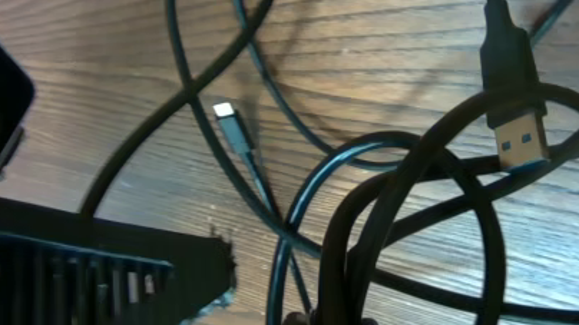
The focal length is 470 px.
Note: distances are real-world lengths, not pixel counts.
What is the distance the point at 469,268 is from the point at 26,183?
369 mm

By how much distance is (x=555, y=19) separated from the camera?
145mm

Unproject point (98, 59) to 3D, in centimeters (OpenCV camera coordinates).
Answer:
(-11.2, -6.1, 29.1)

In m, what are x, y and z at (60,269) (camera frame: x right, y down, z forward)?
(-0.063, 0.030, 0.138)

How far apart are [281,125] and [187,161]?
0.262 ft

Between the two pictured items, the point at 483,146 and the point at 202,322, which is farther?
the point at 202,322

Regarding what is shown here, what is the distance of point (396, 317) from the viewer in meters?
0.244

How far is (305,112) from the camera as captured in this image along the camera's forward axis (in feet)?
0.725

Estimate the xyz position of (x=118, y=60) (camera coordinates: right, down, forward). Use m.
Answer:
(-0.097, -0.059, 0.282)

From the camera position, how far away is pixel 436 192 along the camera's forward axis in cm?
20.0

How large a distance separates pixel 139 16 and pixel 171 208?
12.2 centimetres

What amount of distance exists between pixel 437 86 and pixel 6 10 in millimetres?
287

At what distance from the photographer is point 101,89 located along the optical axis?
0.302 meters

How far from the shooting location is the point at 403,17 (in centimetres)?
17.5

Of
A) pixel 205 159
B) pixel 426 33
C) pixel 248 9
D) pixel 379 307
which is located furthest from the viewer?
pixel 205 159

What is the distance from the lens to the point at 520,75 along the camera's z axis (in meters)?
0.111

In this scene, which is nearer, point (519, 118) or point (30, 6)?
point (519, 118)

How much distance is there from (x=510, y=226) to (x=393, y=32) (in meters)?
0.094

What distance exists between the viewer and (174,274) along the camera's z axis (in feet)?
0.433

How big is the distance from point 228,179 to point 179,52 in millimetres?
73

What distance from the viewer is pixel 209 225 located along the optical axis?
0.986ft

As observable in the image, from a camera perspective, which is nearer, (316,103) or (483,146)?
(483,146)

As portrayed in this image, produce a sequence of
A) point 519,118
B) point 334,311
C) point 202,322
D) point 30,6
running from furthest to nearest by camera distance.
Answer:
point 202,322
point 30,6
point 519,118
point 334,311
